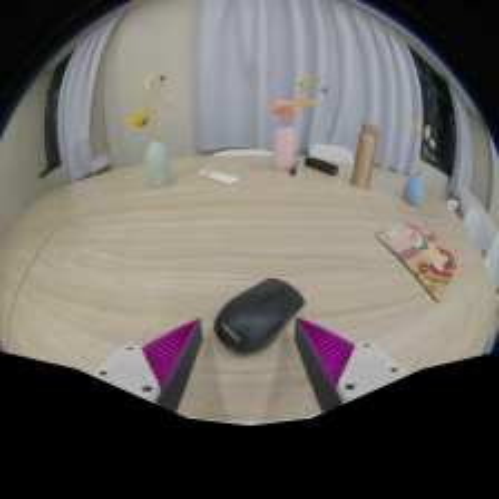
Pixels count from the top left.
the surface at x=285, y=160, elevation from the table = 3.8 cm
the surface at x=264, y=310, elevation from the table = 3.2 cm
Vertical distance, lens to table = 19.9 cm
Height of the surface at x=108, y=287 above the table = 0.0 cm
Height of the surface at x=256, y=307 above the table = 3.3 cm
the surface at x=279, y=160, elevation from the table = 3.6 cm
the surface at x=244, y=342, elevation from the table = 2.4 cm
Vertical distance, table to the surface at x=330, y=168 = 2.4 cm
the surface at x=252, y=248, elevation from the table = 0.0 cm
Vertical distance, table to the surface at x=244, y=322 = 3.2 cm
